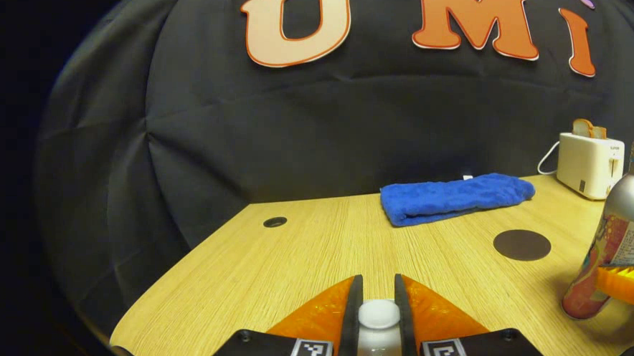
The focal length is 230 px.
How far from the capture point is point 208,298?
0.258 m

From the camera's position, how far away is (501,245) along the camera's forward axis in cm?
24.0

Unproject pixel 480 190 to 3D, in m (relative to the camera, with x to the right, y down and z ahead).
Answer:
(0.332, 0.027, 0.385)

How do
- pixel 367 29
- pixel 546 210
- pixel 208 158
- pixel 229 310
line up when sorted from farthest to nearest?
pixel 208 158 → pixel 367 29 → pixel 546 210 → pixel 229 310

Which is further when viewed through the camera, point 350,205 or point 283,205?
point 283,205

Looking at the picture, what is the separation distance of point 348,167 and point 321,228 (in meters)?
0.204

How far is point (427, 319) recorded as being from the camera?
0.259ft

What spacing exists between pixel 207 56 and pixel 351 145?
1.641ft

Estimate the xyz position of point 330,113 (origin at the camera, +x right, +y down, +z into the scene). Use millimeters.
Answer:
(28, -175, 531)

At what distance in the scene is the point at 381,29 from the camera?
0.423 metres

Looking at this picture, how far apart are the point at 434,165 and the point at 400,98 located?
0.707 feet

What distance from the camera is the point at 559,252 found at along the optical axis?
16.5 cm

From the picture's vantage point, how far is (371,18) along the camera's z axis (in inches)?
16.35

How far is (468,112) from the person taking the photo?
0.450 meters

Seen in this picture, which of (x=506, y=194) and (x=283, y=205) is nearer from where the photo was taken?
(x=506, y=194)

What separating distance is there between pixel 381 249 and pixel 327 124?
0.355 m

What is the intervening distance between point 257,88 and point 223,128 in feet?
0.484

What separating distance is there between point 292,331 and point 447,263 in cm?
25.2

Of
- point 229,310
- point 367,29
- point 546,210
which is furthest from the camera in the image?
point 367,29

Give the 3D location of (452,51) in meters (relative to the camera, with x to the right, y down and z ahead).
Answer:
(0.294, -0.349, 0.394)

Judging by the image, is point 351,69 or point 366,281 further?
point 351,69

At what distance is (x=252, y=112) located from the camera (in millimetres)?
551

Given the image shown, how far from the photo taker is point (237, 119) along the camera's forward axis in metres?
0.561
